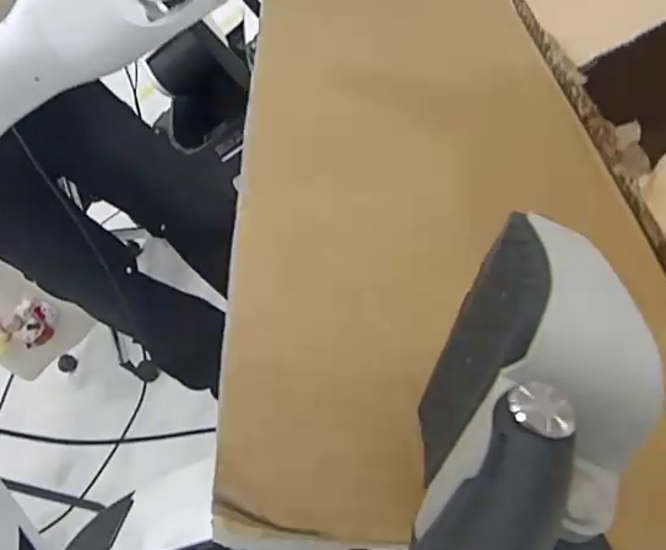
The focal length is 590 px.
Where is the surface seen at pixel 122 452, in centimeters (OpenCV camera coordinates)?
(-53.4, 45.8, 150.4)

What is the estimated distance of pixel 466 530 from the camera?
71 mm

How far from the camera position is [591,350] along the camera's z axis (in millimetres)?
84

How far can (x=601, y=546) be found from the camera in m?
0.089

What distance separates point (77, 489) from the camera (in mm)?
1531

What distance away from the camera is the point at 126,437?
1521 mm

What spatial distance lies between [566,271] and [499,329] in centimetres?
1.2

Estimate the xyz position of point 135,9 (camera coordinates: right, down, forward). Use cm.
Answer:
(-16.6, -21.9, 46.2)

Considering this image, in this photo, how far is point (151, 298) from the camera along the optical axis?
1071mm

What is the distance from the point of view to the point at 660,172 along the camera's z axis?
19.3 cm

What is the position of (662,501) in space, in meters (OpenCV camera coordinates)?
(0.070, 0.048, 0.147)

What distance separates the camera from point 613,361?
0.277 ft

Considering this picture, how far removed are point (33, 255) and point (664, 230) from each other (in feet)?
2.985

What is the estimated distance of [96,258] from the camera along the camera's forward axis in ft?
3.154
